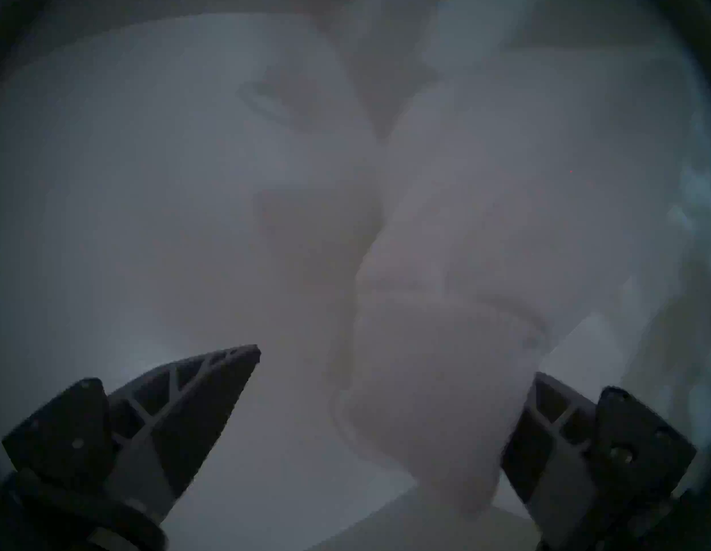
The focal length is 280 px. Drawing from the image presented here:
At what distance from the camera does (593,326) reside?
278 millimetres

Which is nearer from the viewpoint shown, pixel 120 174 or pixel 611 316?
pixel 611 316

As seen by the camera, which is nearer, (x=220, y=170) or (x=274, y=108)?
(x=220, y=170)

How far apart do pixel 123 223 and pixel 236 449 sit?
0.318 meters

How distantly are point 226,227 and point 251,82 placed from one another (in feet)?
0.964

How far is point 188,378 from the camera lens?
79mm

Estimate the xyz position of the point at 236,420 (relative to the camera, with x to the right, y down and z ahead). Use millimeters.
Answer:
(-140, 172, 309)

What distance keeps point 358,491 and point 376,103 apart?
63.4 centimetres

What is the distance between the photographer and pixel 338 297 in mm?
400

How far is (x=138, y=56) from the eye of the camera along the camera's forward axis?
385 mm

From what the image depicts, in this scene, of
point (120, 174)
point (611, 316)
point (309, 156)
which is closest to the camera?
point (611, 316)

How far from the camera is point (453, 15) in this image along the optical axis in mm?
308

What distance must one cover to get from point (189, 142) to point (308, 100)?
23.2 cm

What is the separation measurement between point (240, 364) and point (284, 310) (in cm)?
27.9

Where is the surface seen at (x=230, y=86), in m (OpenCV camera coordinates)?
(-0.217, -0.331, 0.436)

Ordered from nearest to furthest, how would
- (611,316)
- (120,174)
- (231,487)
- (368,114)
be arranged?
(611,316)
(231,487)
(120,174)
(368,114)

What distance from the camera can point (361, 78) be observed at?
0.519m

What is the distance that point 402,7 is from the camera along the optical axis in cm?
37.1

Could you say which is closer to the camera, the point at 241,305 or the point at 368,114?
the point at 241,305

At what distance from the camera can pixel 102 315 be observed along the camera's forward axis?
28.3 cm

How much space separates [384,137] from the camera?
0.510 metres

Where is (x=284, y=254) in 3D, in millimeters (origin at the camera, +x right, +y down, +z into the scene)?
(-100, -30, 389)

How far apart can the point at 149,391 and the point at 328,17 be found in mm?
786
